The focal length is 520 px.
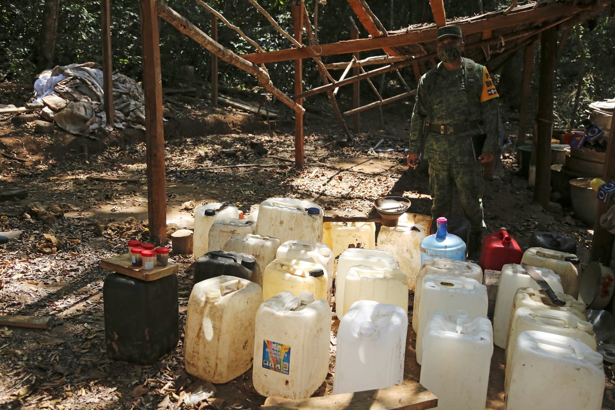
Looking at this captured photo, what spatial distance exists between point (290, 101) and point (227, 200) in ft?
5.51

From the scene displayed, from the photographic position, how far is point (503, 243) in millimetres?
4371

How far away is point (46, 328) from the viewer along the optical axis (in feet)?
12.0

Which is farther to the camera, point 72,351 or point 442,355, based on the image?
point 72,351

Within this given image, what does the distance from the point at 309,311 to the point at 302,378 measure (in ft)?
1.24

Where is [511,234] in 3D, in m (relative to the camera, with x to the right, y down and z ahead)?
(2.53, 0.37, 6.46)

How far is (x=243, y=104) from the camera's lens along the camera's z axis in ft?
46.5

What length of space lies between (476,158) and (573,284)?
161cm

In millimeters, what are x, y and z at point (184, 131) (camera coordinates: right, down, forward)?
(-2846, -1691, 12047)

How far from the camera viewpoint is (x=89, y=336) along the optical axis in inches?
143

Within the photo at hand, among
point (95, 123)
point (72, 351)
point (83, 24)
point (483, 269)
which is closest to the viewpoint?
point (72, 351)

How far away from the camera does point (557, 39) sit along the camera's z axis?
24.5 feet

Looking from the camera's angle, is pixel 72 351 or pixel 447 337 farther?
pixel 72 351

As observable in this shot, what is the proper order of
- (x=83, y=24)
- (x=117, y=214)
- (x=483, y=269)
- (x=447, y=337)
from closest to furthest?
(x=447, y=337) → (x=483, y=269) → (x=117, y=214) → (x=83, y=24)

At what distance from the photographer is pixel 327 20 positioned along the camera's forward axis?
658 inches

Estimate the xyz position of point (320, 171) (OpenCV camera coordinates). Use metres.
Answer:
(0.24, -0.62, 9.62)

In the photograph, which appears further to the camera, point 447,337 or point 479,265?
point 479,265

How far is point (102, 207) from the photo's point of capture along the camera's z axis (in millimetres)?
6758

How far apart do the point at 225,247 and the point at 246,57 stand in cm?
357

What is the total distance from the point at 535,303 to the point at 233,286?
1.89 meters

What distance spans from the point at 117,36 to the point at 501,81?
1196cm

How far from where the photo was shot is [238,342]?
318cm

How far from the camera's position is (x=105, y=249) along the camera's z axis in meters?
5.31
